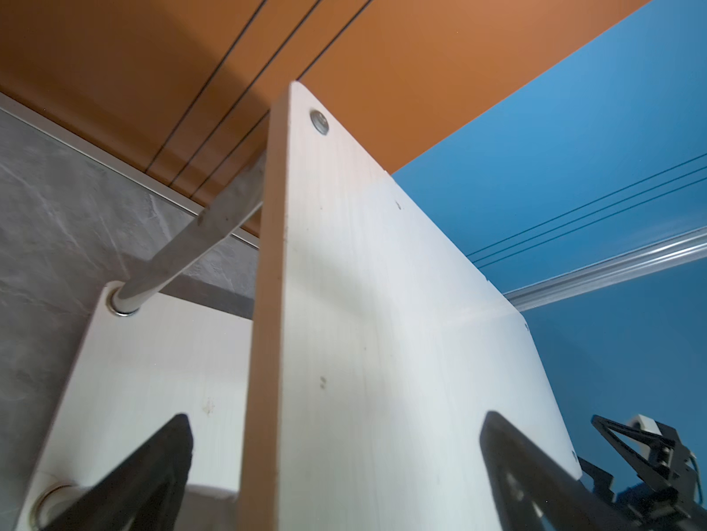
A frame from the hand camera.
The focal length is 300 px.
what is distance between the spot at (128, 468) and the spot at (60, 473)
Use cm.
26.2 cm
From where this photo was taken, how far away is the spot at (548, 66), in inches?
14.9 in
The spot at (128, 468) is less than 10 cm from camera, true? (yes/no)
yes
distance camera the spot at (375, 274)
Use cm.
15.5 cm
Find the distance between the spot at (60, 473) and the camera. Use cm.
22.4 cm
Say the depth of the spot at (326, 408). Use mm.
95 mm
